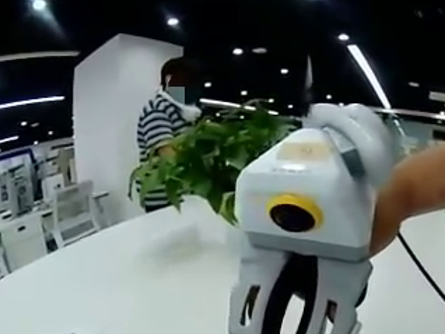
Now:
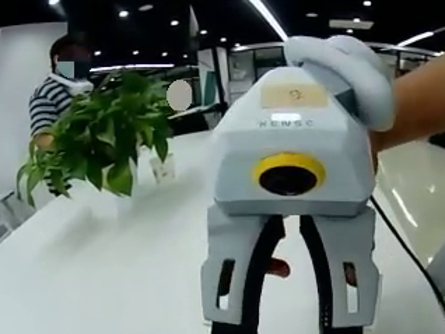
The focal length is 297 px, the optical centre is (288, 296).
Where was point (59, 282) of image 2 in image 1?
[157, 289]
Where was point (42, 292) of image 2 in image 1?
[136, 293]
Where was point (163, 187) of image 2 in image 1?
hidden
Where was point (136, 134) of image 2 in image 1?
hidden
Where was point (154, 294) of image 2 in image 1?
hidden
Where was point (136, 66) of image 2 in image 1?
[243, 106]
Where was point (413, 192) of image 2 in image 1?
out of view
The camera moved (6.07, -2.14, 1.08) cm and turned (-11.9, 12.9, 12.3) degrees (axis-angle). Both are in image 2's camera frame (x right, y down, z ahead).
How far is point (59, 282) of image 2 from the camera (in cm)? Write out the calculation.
Match in image 1: (157, 289)
Lens distortion: too large to triangulate
Estimated depth ≈ 40.7 cm
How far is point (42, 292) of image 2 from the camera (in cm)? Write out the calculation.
Match in image 1: (136, 293)
Lens distortion: too large to triangulate
Estimated depth ≈ 38.9 cm
